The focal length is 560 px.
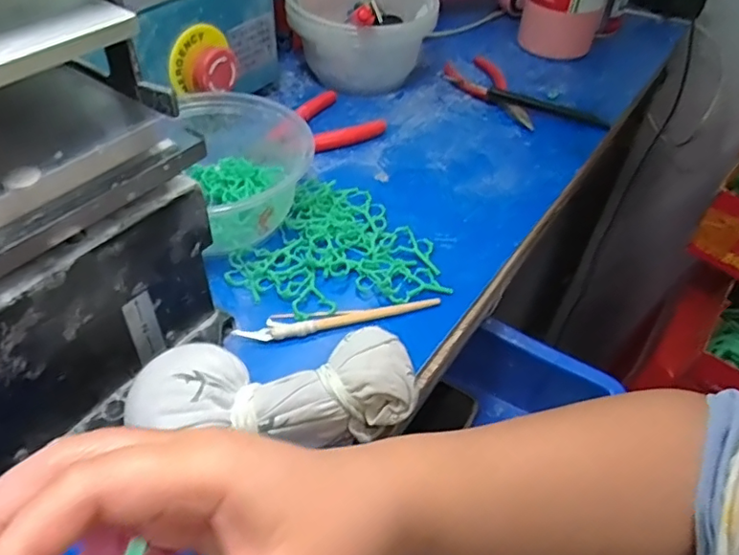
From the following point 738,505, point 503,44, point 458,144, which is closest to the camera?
point 738,505

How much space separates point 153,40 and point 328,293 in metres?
0.221

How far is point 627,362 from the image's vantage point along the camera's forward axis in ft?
3.982

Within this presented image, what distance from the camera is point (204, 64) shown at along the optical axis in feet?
1.372

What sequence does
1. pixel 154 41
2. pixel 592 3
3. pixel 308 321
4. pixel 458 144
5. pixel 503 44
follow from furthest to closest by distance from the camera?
pixel 503 44 > pixel 592 3 > pixel 458 144 > pixel 154 41 > pixel 308 321

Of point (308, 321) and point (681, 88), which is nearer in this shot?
point (308, 321)

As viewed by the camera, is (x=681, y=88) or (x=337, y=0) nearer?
(x=337, y=0)

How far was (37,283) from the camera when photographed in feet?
0.709

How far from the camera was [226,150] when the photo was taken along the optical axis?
0.432m

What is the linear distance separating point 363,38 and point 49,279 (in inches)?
13.80

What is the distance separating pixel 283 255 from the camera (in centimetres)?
37.0

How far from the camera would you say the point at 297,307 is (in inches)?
13.75

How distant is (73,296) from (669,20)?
71.1 centimetres

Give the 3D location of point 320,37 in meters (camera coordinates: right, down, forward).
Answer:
(-0.043, -0.209, 0.492)

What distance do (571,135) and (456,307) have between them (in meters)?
0.238

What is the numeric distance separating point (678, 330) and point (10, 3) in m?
0.869

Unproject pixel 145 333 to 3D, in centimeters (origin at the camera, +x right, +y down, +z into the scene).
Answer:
(-11.3, 2.8, 28.5)

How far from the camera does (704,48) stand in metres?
0.662

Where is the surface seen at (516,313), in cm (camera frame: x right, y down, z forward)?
(31.6, 7.7, 121.4)

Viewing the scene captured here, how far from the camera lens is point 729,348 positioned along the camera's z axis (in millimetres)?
630

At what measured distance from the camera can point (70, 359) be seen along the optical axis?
0.822ft
